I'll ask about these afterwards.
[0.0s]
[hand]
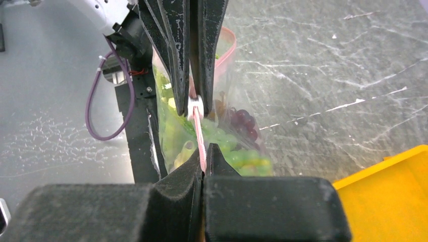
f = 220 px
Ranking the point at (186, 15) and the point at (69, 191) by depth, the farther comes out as the point at (186, 15).
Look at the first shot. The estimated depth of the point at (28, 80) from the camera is 52.1 cm.
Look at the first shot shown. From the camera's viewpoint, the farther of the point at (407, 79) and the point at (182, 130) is the point at (407, 79).
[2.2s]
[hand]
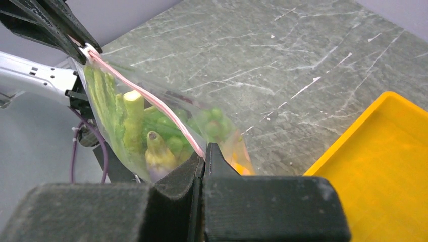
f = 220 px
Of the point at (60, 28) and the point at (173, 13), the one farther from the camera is the point at (173, 13).
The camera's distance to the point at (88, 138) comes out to 53.5 cm.
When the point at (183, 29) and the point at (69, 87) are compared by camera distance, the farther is the point at (183, 29).
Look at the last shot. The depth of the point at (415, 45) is 54.8 cm.
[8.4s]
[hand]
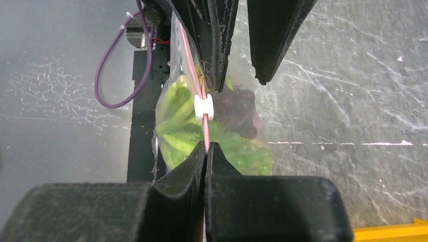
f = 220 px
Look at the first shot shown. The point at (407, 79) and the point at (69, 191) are 69.7 cm apart.
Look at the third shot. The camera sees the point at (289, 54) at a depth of 46.1 cm.
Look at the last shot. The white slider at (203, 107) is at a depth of 13.4 cm.
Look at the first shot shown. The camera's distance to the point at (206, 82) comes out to 12.9 cm.
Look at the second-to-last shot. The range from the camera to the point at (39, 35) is 18.8 cm.
